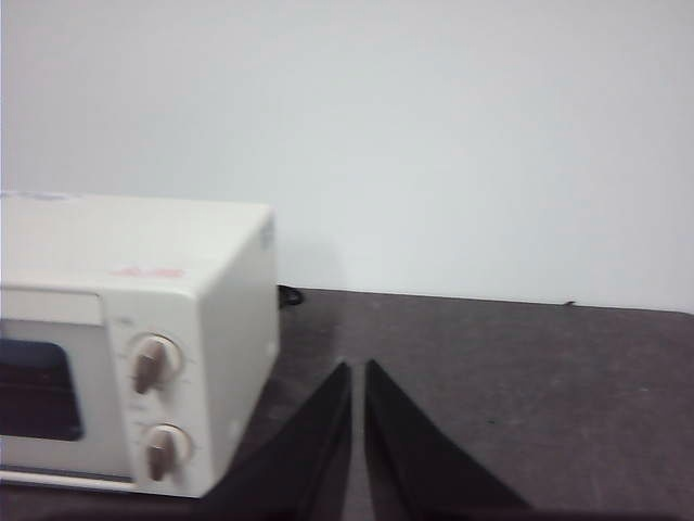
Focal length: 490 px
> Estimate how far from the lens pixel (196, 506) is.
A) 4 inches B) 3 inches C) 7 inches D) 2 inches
B
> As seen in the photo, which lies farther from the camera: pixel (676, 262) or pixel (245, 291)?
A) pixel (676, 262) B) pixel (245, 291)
A
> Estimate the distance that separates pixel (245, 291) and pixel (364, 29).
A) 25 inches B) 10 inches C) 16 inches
C
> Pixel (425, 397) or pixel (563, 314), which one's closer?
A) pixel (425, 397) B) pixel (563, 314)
A
